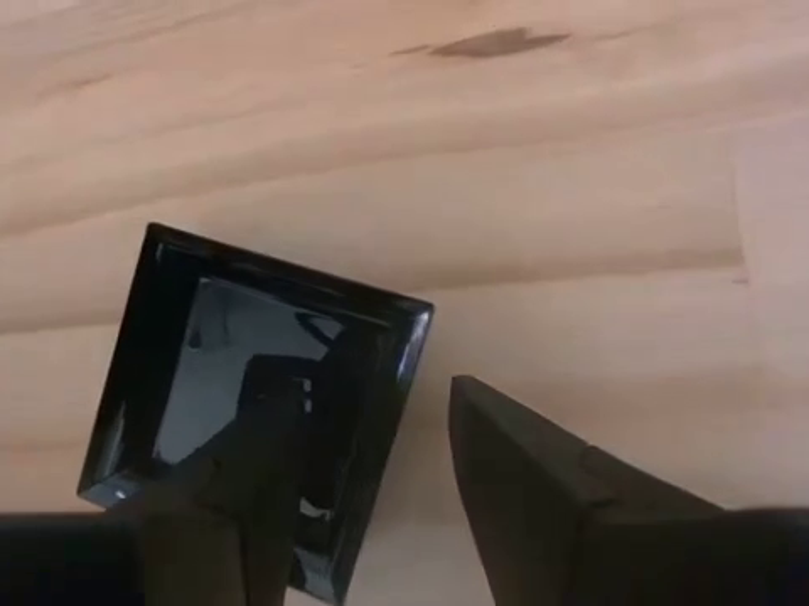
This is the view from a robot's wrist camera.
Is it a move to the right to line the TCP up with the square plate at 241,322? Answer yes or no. no
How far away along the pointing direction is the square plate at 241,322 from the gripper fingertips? around 15 mm
